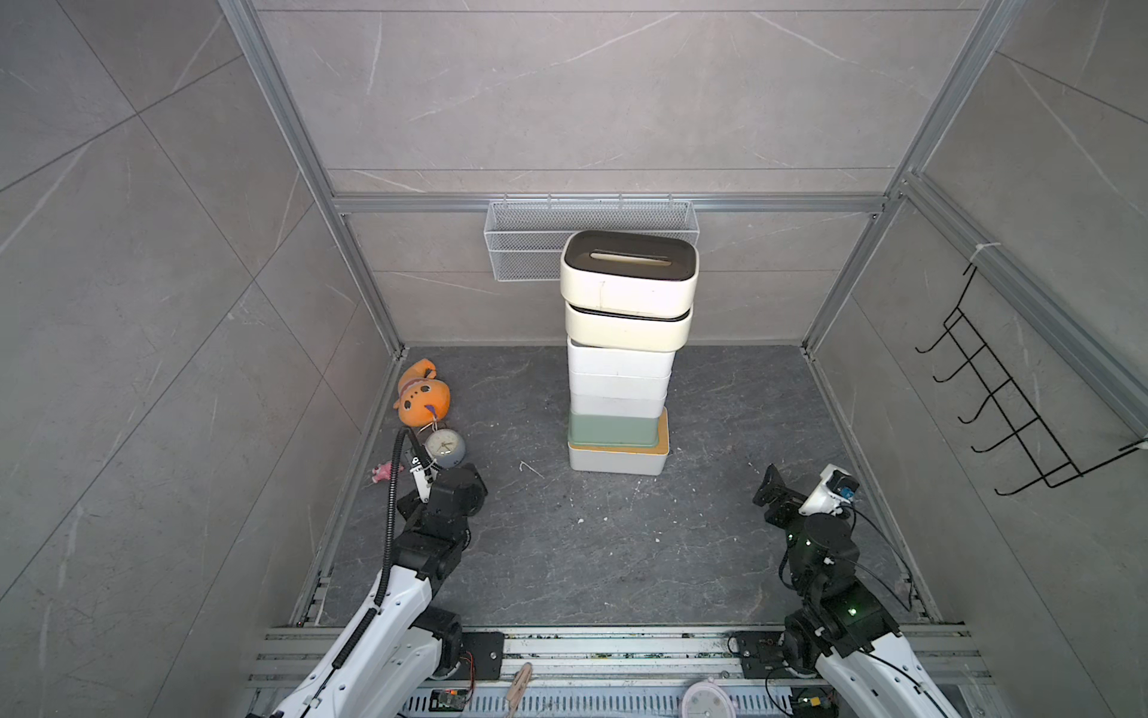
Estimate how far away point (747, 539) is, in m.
0.888
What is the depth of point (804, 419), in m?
1.084
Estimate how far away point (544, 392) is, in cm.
111.5
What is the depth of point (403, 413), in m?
1.009
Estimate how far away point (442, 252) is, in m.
1.041
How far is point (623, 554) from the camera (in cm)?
86.6
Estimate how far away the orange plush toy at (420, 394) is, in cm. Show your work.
Physical size ≈ 11.9 cm
Endpoints: (397, 409), (442, 380)
Apparent size = √((442 − 397)² + (409 − 380)²) = 54 px
Focal length ≈ 440 px
Distance = focal length × physical size ÷ apparent size = 440 × 11.9 ÷ 54 = 97.0 cm
